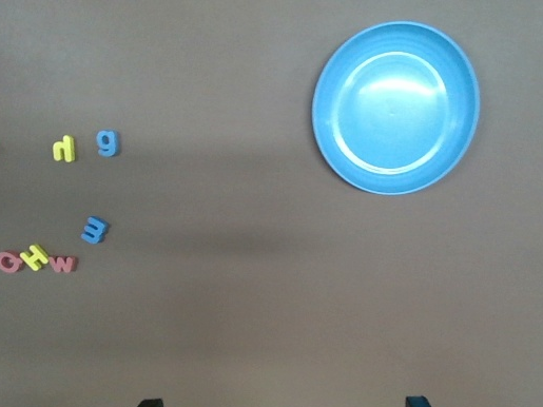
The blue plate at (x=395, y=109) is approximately 201 mm in width.
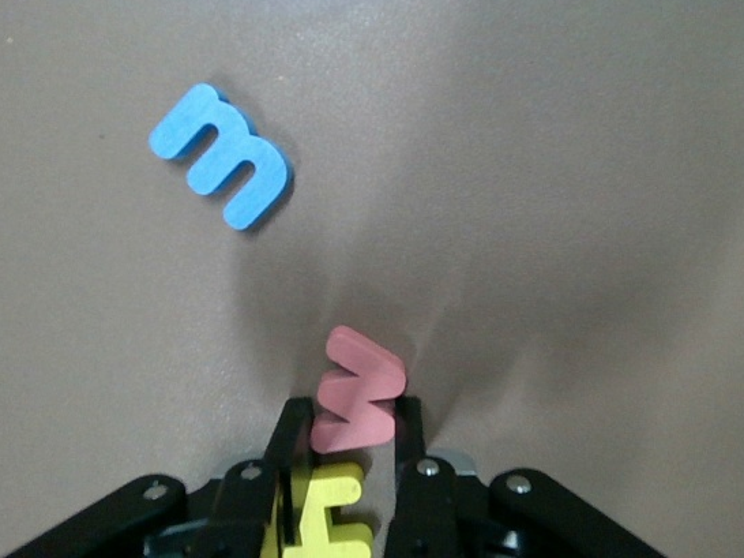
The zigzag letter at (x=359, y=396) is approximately 22 mm in width.
